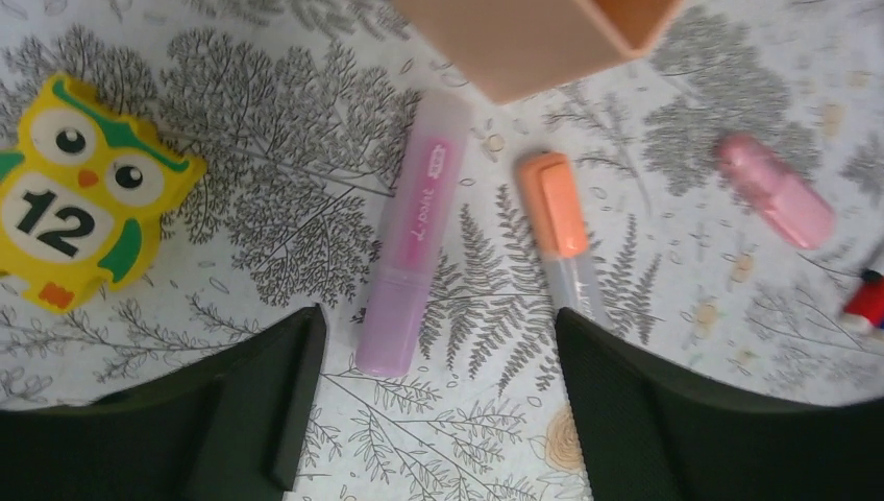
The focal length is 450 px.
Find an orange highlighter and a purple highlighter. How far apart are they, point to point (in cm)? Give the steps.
Orange highlighter: pixel (547, 185), depth ≈ 19.1 cm
Purple highlighter: pixel (443, 117), depth ≈ 18.1 cm
Offset across the image ≈ 5.1 cm
Depth offset = 19.1 − 18.1 = 1.0 cm
Straight-line distance = √(offset across the image² + depth offset²) = √(5.1² + 1.0²) = 5.2 cm
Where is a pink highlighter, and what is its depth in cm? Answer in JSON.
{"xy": [771, 187], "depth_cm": 23.0}
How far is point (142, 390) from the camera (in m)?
0.08
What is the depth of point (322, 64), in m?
0.18
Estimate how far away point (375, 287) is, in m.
0.18
